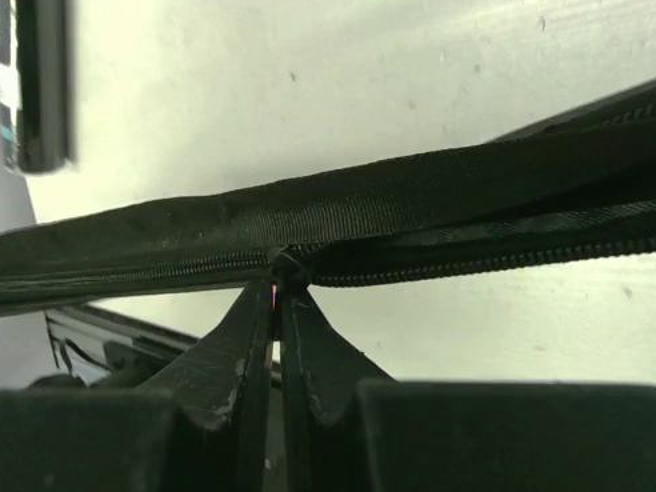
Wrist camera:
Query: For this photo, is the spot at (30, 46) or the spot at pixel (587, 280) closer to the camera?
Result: That would be the spot at pixel (587, 280).
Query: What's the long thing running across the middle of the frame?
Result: A partly open zipper
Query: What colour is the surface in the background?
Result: Off-white
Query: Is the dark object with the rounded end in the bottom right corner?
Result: No, it's in the top left
